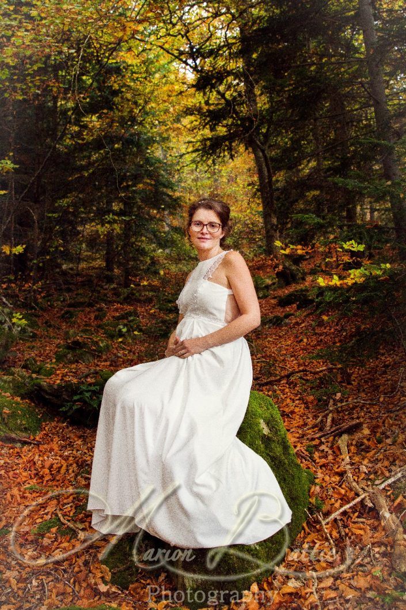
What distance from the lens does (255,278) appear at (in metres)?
11.5

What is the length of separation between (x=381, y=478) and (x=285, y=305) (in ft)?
19.9

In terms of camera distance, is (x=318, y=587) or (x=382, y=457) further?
(x=382, y=457)

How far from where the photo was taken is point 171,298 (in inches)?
417

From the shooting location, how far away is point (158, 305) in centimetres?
1018

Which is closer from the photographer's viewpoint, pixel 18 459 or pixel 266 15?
pixel 18 459

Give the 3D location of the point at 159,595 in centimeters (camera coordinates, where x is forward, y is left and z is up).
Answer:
(251, 28, -187)

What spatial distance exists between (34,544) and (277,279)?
9.21 metres

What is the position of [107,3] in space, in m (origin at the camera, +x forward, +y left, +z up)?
(6.39, 1.56, 4.95)

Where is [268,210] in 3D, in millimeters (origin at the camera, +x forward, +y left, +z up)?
(10172, -1717, 2462)

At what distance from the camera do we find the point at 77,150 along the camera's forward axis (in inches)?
396

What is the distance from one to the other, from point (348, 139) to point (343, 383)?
3.36 m

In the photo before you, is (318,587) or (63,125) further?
(63,125)

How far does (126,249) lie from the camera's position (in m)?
11.4

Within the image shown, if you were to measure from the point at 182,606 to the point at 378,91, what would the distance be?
6037 millimetres

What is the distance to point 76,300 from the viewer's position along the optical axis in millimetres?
10867

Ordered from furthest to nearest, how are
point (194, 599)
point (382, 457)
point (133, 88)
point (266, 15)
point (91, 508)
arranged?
point (133, 88)
point (266, 15)
point (382, 457)
point (91, 508)
point (194, 599)

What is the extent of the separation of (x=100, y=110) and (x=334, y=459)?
9470 mm

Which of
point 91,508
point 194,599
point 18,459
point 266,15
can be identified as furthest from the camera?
point 266,15

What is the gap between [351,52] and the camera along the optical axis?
6160 mm

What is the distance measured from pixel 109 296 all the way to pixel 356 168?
25.5 feet

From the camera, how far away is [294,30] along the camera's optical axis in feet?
19.5

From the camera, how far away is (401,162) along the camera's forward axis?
537 cm
